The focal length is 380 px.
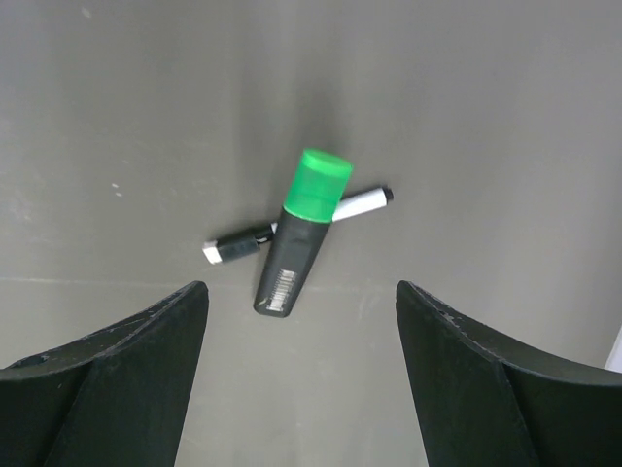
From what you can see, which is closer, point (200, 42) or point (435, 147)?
point (200, 42)

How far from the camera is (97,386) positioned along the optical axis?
70 millimetres

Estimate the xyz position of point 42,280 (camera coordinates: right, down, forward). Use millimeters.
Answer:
(-160, 26, 224)

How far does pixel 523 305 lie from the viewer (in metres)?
0.260

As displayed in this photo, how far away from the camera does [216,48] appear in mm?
189

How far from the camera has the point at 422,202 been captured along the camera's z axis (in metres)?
0.227

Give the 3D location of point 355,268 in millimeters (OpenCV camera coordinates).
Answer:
(28, 20, 238)

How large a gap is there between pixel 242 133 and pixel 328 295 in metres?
0.112

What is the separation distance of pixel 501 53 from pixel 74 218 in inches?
9.87

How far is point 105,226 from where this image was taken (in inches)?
8.50

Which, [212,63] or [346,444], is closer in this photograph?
[212,63]

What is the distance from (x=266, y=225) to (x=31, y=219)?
13.2 centimetres

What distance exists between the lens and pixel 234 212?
8.63 inches

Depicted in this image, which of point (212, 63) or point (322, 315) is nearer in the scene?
point (212, 63)

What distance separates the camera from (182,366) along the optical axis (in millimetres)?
116

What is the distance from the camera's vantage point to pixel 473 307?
0.257 m

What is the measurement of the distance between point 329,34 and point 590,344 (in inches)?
11.09

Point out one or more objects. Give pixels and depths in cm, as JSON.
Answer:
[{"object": "thin black-and-white pen", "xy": [361, 203], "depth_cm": 21.4}, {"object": "black green-capped marker", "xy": [294, 248], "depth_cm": 20.3}]
